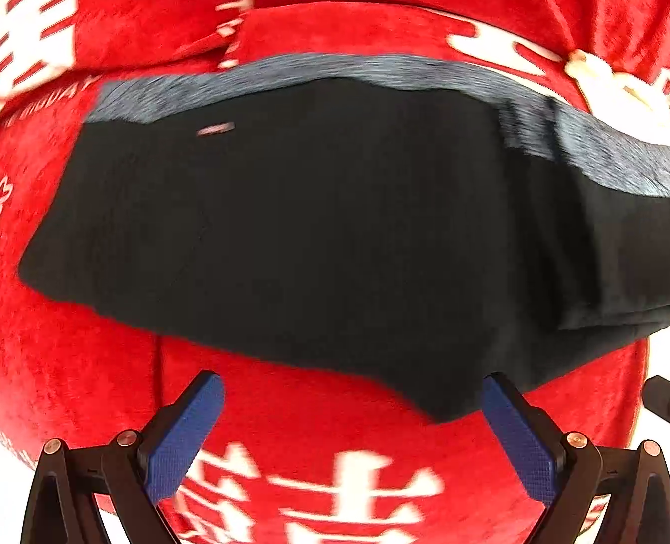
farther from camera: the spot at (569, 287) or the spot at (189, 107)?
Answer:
The spot at (189, 107).
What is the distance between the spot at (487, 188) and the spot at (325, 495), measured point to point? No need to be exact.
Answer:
0.20 m.
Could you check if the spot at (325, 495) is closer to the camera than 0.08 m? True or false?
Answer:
False.
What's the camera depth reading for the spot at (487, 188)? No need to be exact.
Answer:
0.15 m.
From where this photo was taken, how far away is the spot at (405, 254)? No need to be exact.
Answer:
0.15 m.
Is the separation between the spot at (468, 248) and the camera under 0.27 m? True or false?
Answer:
True.
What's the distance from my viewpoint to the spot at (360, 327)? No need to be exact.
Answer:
0.15 m.
